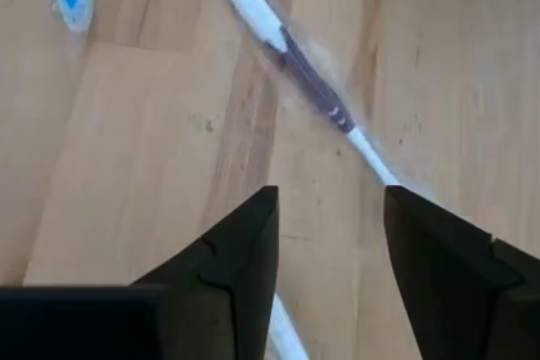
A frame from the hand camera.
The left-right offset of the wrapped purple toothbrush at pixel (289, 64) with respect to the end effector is 1.2 cm to the left.
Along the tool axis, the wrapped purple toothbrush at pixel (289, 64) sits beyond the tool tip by 10.9 cm.
